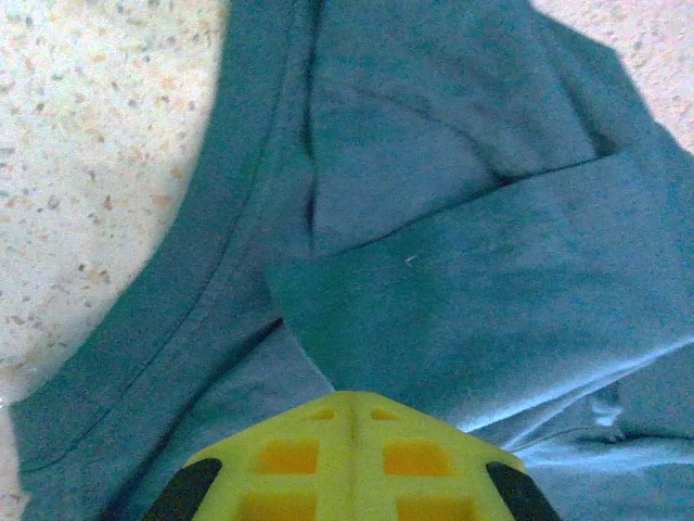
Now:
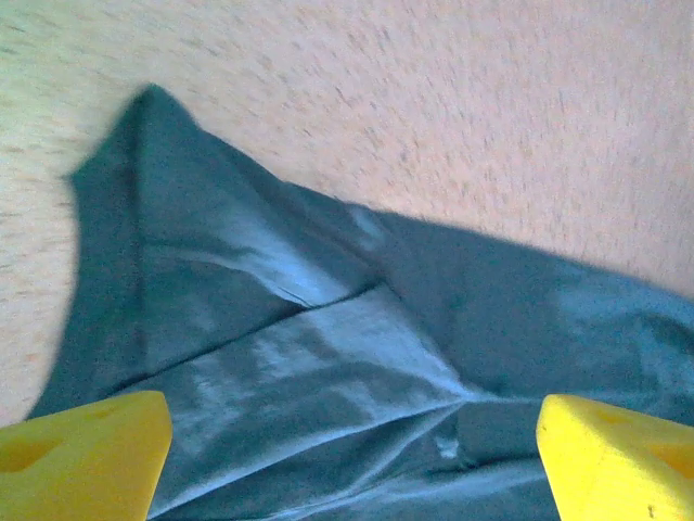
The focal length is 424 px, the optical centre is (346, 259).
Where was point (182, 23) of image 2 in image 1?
out of view
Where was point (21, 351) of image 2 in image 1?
[149, 186]
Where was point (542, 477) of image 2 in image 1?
[674, 463]
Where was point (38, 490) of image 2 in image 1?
on the gripper
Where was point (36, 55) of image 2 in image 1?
out of view
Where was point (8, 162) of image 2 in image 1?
out of view
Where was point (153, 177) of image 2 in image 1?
out of view
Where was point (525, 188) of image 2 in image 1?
out of view
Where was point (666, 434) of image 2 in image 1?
on the gripper
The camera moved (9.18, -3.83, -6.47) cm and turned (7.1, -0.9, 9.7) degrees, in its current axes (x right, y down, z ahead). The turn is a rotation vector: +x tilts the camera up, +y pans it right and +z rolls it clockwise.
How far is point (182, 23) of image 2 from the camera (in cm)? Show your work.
In image 1: out of view, so can't triangulate
Depth ≈ 22.8 cm
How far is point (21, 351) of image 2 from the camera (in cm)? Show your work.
In image 1: (149, 186)
Lens distortion: small
Without the rotation = (149, 186) rotated by (-7.1, 0.9, -9.7) degrees = (154, 272)
Disparity in x = 154 − 21 = 133 px
Pixels from centre = 154 − 346 = -192 px
Depth = (focal length × move right − pixels from centre × move ahead) ÷ disparity = (424 × 9.18 − (-192) × (-6.47)) ÷ 133 = (3892.32 − 1242.24) ÷ 133 = 2650.08 ÷ 133 = 19.9 cm
